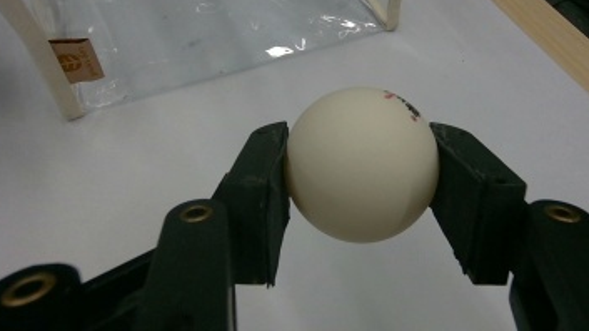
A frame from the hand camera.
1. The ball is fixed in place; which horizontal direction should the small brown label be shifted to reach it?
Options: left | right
right
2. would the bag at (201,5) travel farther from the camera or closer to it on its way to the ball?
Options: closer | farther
closer
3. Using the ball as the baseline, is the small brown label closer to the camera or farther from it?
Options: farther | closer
farther
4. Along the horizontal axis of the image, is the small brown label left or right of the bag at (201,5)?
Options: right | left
left
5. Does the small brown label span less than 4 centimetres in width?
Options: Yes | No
Yes
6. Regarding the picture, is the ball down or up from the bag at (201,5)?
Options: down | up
down
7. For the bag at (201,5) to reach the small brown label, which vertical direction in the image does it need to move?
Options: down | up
down
